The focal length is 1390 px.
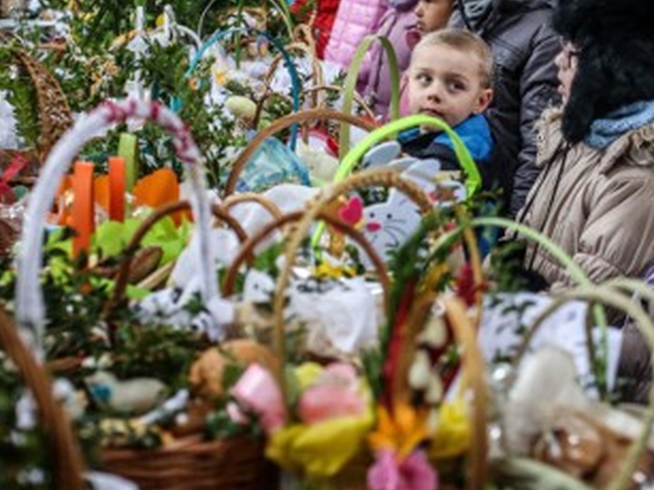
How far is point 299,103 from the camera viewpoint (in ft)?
10.5

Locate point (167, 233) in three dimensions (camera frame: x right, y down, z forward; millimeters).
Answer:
(-264, -19, 2303)

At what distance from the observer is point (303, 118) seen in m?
2.41

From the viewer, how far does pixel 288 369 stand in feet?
5.15

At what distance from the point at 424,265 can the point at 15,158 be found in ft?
4.75

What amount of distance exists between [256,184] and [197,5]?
1.14 meters

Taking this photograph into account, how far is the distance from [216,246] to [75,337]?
1.13ft

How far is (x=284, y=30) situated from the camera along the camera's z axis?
5055 millimetres

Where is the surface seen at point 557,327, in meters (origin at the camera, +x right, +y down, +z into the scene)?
(0.28, 0.10, 1.71)

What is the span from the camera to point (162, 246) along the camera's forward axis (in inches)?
88.8

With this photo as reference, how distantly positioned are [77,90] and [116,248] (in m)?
1.23

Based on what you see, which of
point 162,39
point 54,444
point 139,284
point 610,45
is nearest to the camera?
point 54,444

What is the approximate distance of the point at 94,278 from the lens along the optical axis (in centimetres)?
198

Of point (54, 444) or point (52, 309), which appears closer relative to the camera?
point (54, 444)

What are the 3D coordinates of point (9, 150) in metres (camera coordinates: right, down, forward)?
(-0.75, -0.22, 3.28)

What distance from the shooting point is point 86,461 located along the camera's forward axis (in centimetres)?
139

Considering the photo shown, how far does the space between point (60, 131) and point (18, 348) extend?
5.59ft

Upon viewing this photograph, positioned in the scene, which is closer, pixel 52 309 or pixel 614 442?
pixel 614 442

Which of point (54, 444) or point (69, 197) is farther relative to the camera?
point (69, 197)

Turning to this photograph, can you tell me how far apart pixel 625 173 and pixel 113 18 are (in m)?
1.49

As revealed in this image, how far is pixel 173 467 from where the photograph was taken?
5.01 feet

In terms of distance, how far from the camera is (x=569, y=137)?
2800 millimetres

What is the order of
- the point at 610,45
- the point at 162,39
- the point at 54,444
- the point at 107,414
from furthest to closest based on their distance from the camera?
the point at 162,39 → the point at 610,45 → the point at 107,414 → the point at 54,444
